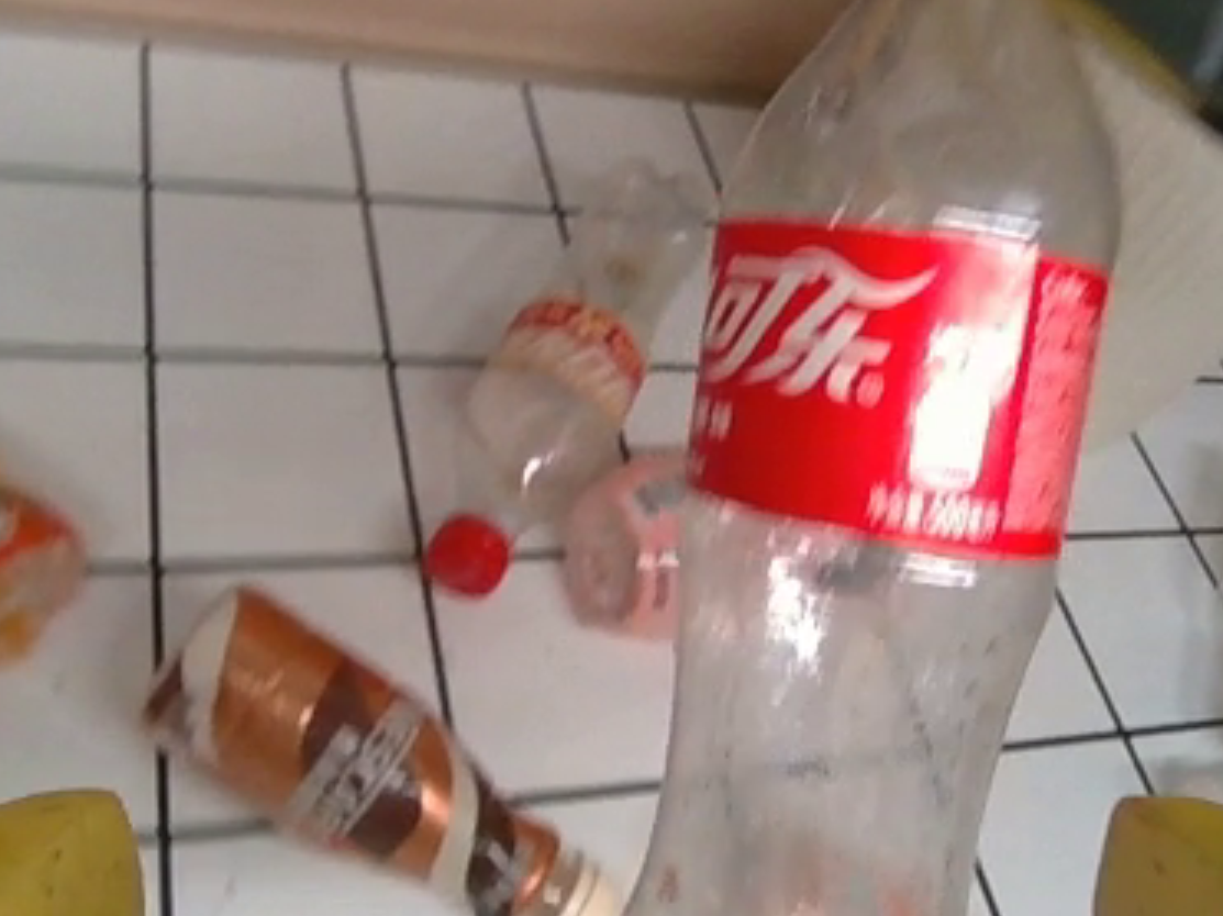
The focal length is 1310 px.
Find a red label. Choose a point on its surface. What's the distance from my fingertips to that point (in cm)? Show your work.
Where the fingertips would meet: pixel (619, 857), depth ≈ 9.4 cm
Red label: pixel (894, 377), depth ≈ 19.0 cm
Forward = object depth - fingertip depth = 19.0 - 9.4 = 9.6 cm
Right of the fingertips ≈ 4.2 cm
Down from the fingertips ≈ -3.5 cm
Straight-line distance = √(forward² + right² + down²) = √(9.6² + 4.2² + (-3.5)²) = 11.0 cm
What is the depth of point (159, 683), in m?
0.40
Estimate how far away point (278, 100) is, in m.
0.65
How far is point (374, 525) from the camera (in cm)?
51.5
